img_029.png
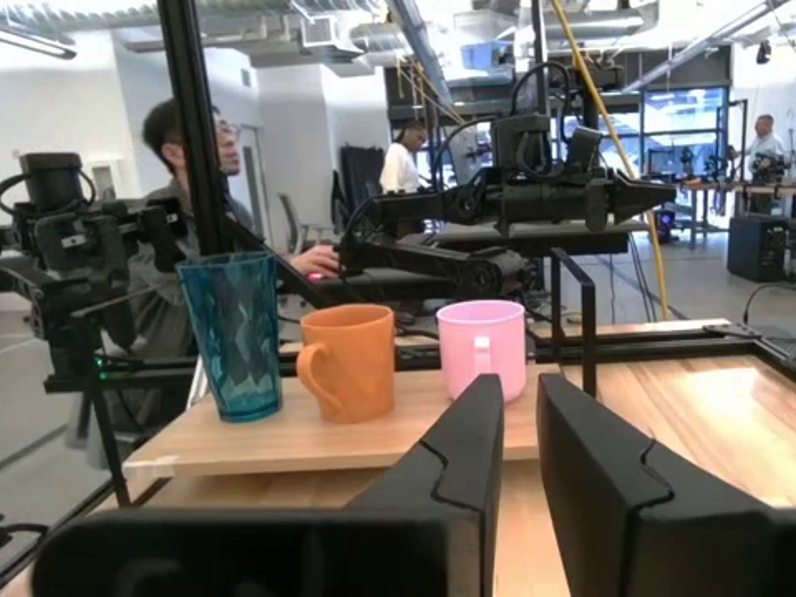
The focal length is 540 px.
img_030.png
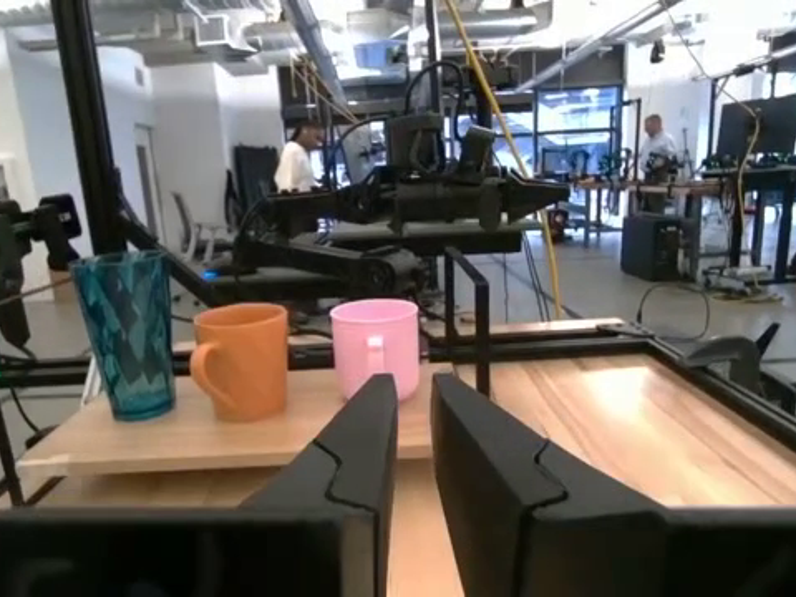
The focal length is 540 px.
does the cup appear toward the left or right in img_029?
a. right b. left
b
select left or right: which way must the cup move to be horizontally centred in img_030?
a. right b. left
a
